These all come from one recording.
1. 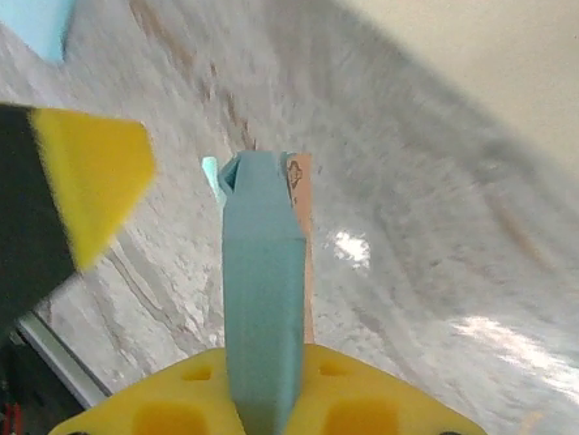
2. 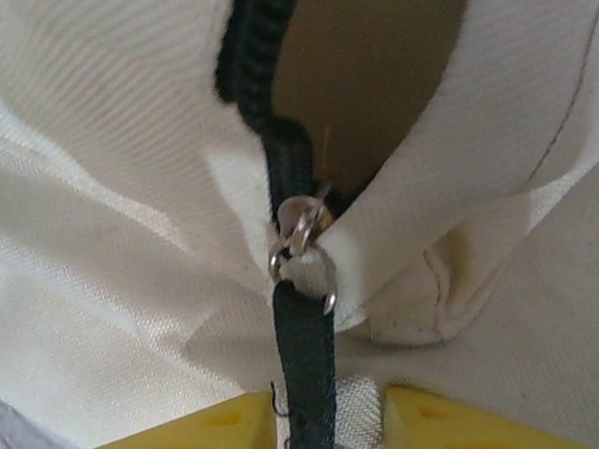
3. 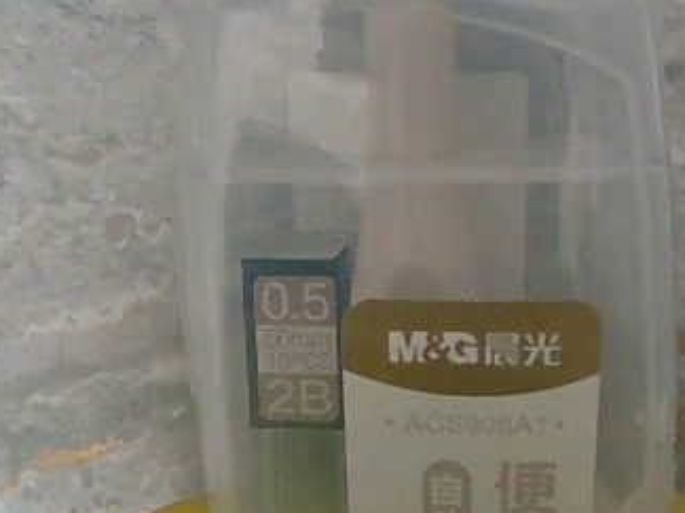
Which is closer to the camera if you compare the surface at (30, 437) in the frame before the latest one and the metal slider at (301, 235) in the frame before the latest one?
the metal slider at (301, 235) in the frame before the latest one
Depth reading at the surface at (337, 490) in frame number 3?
7.7 cm
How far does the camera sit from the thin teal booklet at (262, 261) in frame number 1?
6.7 cm
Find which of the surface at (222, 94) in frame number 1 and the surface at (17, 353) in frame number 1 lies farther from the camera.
the surface at (17, 353) in frame number 1
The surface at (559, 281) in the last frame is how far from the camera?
7.6 cm
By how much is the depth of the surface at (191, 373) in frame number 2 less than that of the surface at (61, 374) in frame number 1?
20.3 cm
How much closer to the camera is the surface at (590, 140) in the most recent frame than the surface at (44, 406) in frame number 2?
6.0 cm
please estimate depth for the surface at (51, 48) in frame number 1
24.4 cm
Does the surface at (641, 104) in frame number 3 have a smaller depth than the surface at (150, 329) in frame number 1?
yes
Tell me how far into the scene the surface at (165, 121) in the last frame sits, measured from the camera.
8.8 cm
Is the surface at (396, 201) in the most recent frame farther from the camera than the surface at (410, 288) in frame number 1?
no
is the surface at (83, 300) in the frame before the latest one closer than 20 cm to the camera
yes
